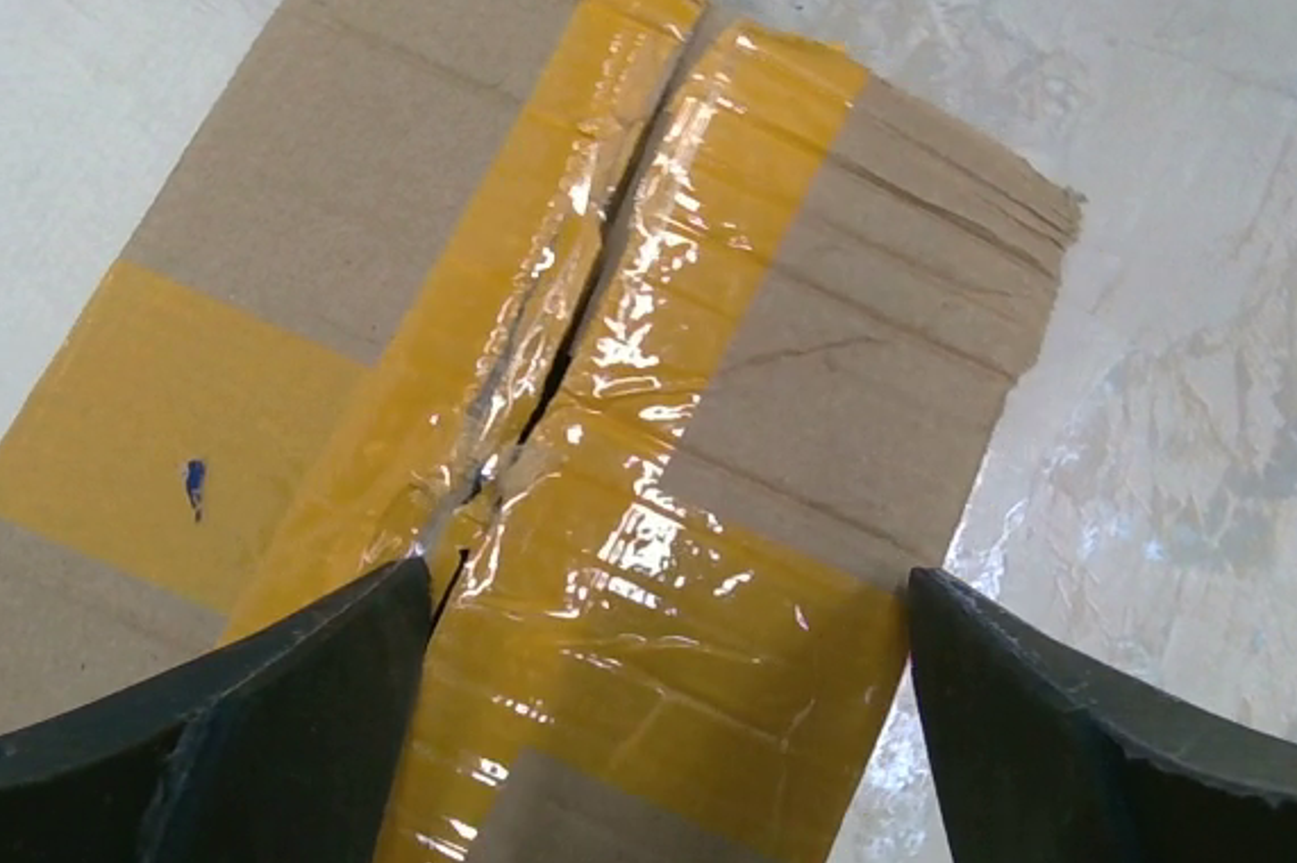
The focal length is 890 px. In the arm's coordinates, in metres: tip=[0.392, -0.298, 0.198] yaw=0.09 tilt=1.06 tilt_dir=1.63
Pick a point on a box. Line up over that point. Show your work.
Box: at (550, 255)
Where the gripper would land: (665, 585)
Gap right in the picture: about -0.021 m
Gap up in the picture: about 0.057 m
Picture right, in the arm's axes = (cos(yaw), sin(yaw)) = (cos(0.09), sin(0.09)) = (0.996, 0.090)
Picture up, in the arm's axes = (-sin(yaw), cos(yaw)) = (-0.090, 0.996)
Move = gap right * picture right + gap up * picture up = -0.021 * (0.996, 0.090) + 0.057 * (-0.090, 0.996) = (-0.026, 0.055) m
Goal = tip + move = (0.392, -0.298) + (-0.026, 0.055) = (0.366, -0.243) m
Length of the move = sqrt((-0.026)^2 + 0.055^2) = 0.061 m
Lined up before moving (within 0.02 m)? 0.061 >= 0.02, so no
